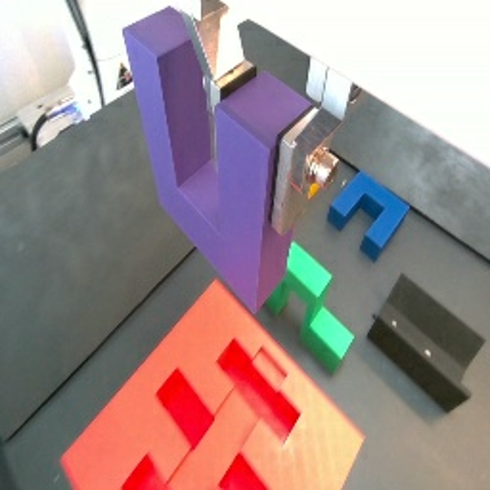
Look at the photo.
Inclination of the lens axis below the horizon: 51 deg
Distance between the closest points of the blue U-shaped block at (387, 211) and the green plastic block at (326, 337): 139 mm
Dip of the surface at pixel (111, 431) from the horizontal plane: 0 deg
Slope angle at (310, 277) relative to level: 1 deg
